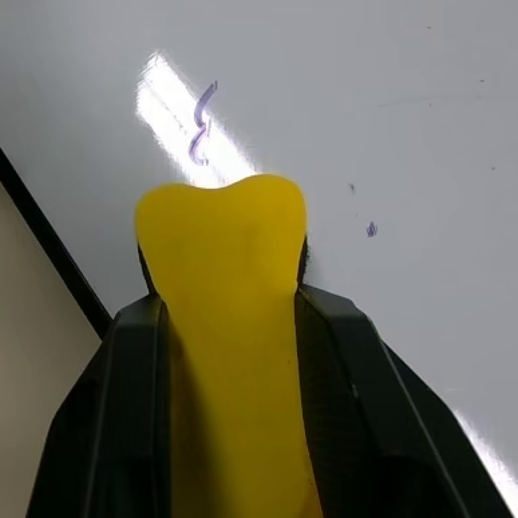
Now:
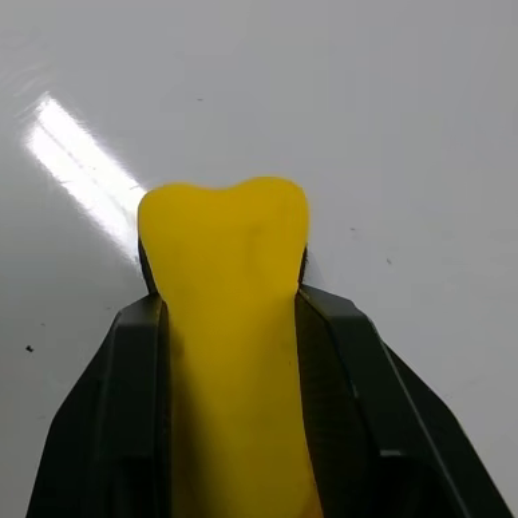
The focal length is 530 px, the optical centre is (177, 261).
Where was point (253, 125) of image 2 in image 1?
[451, 23]
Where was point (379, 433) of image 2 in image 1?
on the gripper
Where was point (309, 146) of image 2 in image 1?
[516, 49]
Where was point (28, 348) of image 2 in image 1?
hidden
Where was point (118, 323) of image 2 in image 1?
on the gripper
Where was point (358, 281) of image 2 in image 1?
out of view
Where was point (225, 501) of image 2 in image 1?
moved
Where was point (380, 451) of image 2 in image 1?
on the gripper
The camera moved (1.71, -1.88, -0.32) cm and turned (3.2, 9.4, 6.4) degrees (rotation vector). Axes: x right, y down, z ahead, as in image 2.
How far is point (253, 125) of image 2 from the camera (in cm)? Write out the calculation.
Match in image 1: (451, 23)
Lens distortion: small
Corrected for the turn = (451, 23) rotated by (-3.2, -9.4, -6.4) degrees = (320, 49)
Parallax in y = 49 - 125 = -76 px
Pixels from centre = 49 - 261 = -212 px
Depth = (focal length × move down - pixels from centre × move ahead) / parallax = (530 × (-1.88) - (-212) × (-0.32)) / (-76) = (-996.4 - 67.84) / (-76) = -1064.24 / (-76) = 14.0 cm
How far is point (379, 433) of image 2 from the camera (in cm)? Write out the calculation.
Match in image 1: it moves with the camera, so can't triangulate
Depth by eye ≈ 6.3 cm
